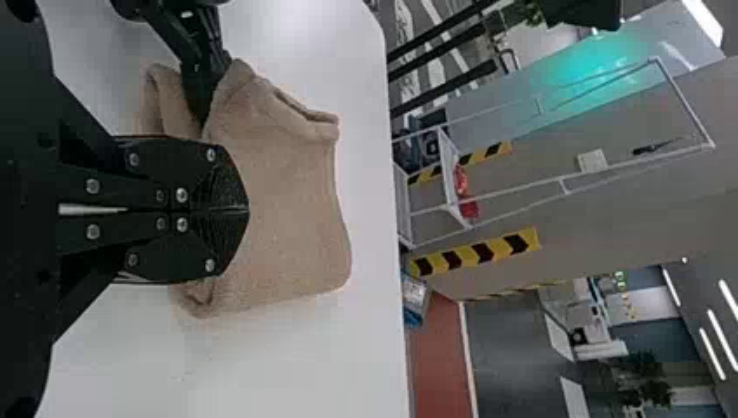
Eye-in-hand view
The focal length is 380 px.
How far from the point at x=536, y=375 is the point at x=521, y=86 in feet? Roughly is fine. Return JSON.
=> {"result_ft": 12}
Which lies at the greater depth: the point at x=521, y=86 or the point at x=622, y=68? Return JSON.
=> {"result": "point at x=521, y=86"}
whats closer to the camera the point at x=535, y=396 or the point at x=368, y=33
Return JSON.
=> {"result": "point at x=368, y=33"}
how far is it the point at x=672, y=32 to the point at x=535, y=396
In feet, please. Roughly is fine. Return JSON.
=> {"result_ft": 12}
